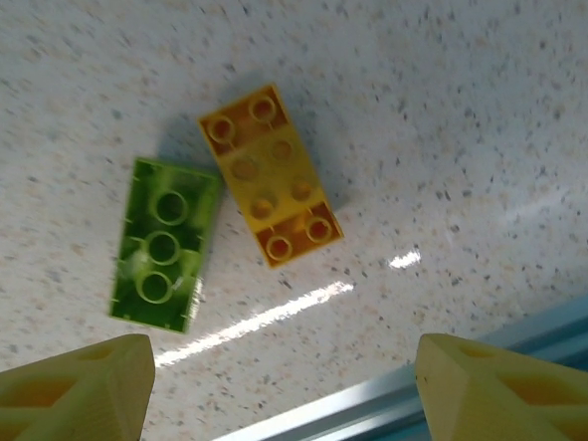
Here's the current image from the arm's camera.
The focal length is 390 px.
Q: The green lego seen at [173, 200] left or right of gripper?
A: left
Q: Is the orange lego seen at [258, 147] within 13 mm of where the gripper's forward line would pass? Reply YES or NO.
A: NO
